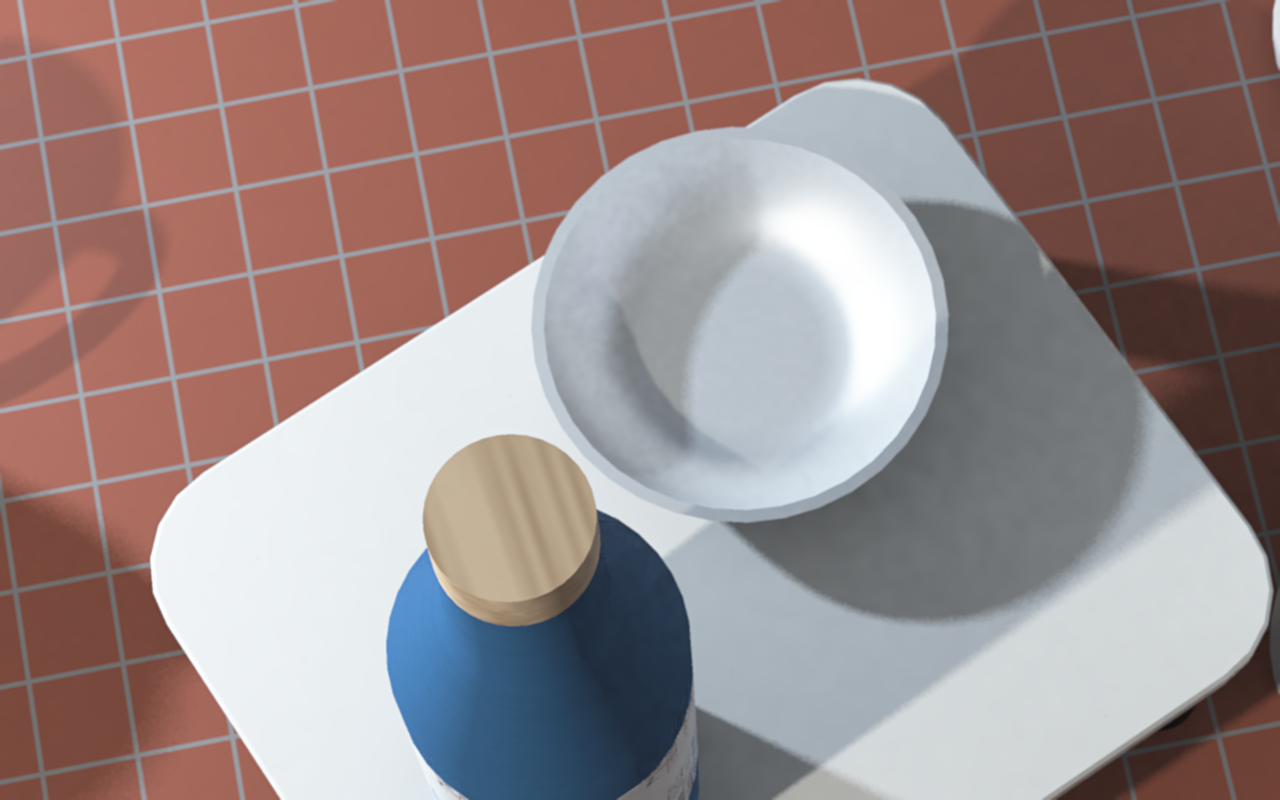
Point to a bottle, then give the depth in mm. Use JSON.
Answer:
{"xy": [540, 639], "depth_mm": 651}

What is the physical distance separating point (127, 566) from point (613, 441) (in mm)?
165

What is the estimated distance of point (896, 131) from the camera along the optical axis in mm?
894

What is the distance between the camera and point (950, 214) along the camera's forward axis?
88.7cm

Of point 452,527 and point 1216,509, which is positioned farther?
point 1216,509

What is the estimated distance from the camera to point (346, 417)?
34.46 inches

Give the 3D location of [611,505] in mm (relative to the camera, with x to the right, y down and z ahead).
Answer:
(-7, 25, 867)

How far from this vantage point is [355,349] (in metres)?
0.972

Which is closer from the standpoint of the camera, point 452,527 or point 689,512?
point 452,527

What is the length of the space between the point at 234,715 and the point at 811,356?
16.1cm

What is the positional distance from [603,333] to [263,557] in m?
0.097

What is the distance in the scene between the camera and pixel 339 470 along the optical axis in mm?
871

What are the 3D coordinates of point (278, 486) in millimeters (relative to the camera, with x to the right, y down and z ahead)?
(-86, 21, 871)

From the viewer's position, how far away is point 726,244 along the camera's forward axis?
0.881 metres

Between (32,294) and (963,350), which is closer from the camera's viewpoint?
(963,350)

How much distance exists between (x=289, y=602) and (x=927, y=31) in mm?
257

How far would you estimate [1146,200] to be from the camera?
38.54 inches

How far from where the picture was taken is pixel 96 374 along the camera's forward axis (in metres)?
0.972
